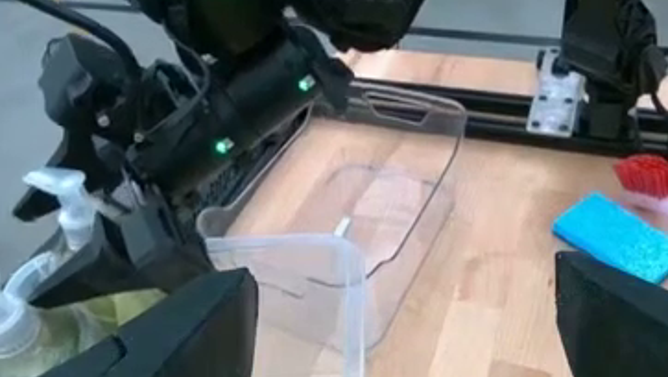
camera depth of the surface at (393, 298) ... 21.9 inches
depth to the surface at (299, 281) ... 18.6 inches
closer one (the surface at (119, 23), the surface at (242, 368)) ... the surface at (242, 368)
